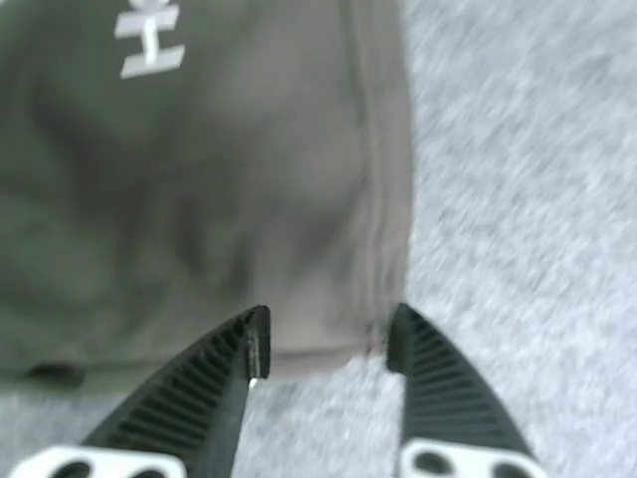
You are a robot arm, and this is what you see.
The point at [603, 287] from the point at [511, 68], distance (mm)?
92 mm
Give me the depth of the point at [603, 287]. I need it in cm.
17.9 cm
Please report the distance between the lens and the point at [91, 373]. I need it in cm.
17.4 cm
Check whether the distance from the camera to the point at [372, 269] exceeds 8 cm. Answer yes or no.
yes
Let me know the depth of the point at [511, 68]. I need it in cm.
16.4 cm
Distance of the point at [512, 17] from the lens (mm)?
161 mm
